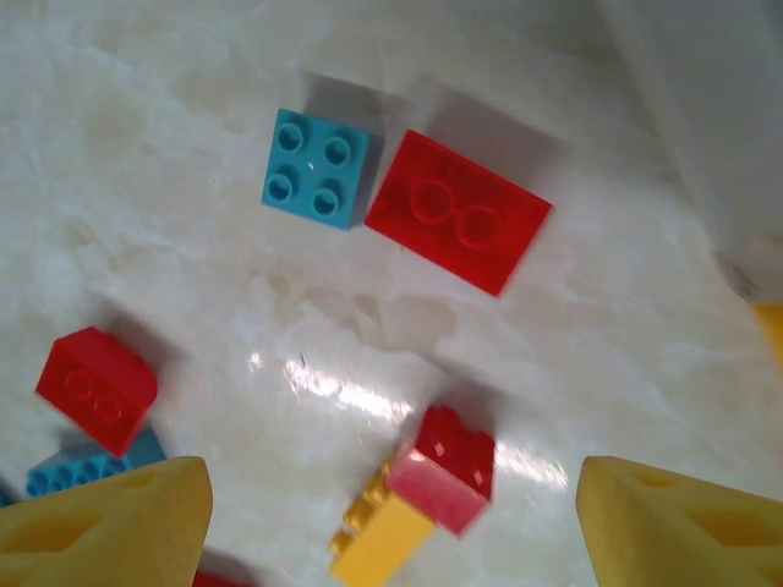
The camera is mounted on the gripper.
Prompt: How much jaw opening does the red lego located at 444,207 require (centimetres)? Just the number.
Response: 3

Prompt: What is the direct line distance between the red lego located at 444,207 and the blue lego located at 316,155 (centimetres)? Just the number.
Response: 4

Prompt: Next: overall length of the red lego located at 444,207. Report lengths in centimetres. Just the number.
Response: 5

